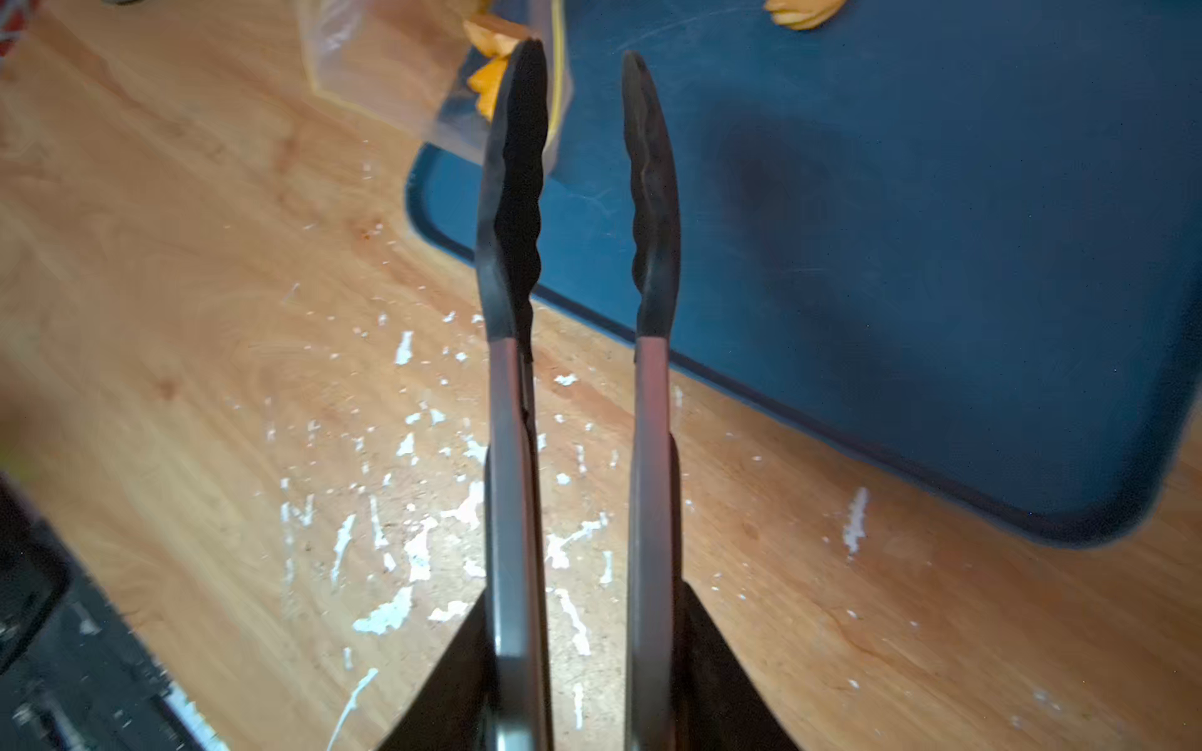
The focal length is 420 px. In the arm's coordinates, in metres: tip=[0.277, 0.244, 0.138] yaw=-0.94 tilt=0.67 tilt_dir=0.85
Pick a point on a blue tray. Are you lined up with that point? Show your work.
Blue tray: at (941, 163)
Where the gripper would land if lowered vertically: (590, 606)
Gap right in the image ≈ 0.158 m
Gap up in the image ≈ 0.165 m
Image right, in the arm's axes = (cos(yaw), sin(yaw)) = (cos(-0.94), sin(-0.94)) = (0.590, -0.808)
Image up, in the arm's axes = (-sin(yaw), cos(yaw)) = (0.808, 0.590)
Move = gap right × image right + gap up × image up = 0.158 × (0.590, -0.808) + 0.165 × (0.808, 0.590) = (0.227, -0.030) m
New position = tip + move = (0.277, 0.244) + (0.227, -0.030) = (0.504, 0.214) m
Distance to move = √(0.227² + (-0.030)²) = 0.229 m
Lined up (within 0.02 m)? 0.229 ≥ 0.02, so no
